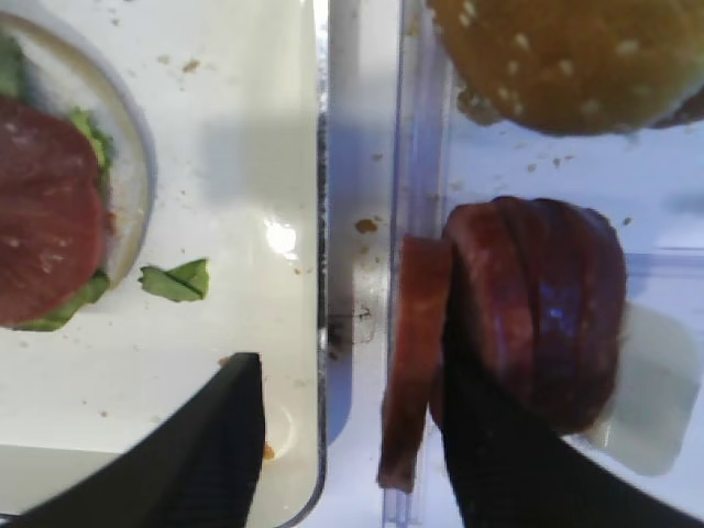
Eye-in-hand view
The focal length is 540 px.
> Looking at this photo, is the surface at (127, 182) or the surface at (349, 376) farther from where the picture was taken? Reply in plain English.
The farther one is the surface at (349, 376).
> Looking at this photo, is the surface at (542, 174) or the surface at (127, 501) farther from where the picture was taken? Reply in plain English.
The farther one is the surface at (542, 174).
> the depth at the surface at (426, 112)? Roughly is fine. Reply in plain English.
Looks like 6 in.
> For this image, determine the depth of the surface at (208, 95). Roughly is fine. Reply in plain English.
That's 6 in.
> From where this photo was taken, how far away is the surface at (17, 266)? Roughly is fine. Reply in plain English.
It's 6 in away.
